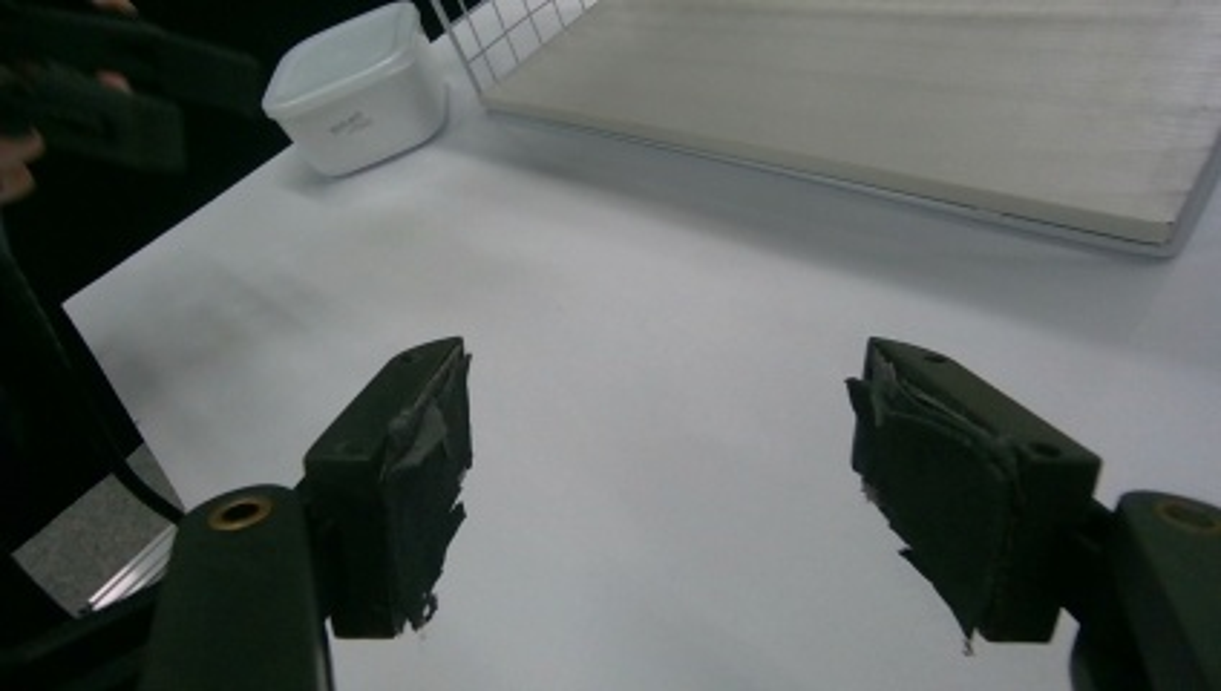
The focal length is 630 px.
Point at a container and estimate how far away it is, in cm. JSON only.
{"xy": [352, 99], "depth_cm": 41.4}
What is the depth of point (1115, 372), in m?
0.199
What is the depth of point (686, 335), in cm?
26.4
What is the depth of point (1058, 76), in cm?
27.3
